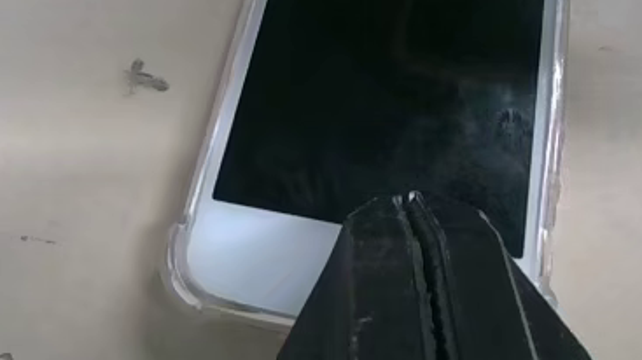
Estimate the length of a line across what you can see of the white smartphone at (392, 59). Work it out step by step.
Physical span ≈ 5.7 cm
Edges: (238, 29), (559, 92)
Span in pixels = √((559 - 238)² + (92 - 29)²) = 327 px
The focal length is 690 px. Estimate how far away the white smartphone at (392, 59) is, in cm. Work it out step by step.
Depth = focal length · physical span / span in pixels = 690 · 5.7 / 327 = 12.0 cm
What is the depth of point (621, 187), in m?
0.12
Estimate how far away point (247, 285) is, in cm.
10.3
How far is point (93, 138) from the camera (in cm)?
11.5
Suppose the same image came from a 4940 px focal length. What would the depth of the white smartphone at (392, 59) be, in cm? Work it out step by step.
Depth = focal length · physical span / span in pixels = 4940 · 5.7 / 327 = 86.1 cm
